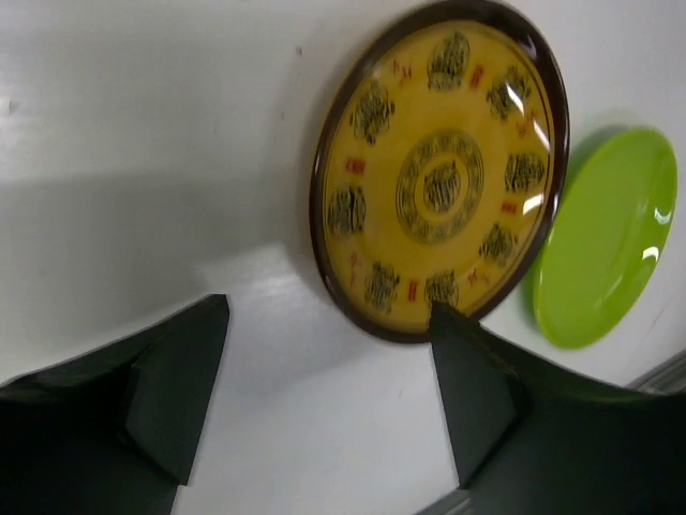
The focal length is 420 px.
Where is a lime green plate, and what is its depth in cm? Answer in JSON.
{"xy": [601, 251], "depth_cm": 29.4}
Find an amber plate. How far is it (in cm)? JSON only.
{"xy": [440, 171], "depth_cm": 19.4}
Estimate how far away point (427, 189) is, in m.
0.193
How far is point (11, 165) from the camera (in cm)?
11.6
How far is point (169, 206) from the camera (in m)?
0.141
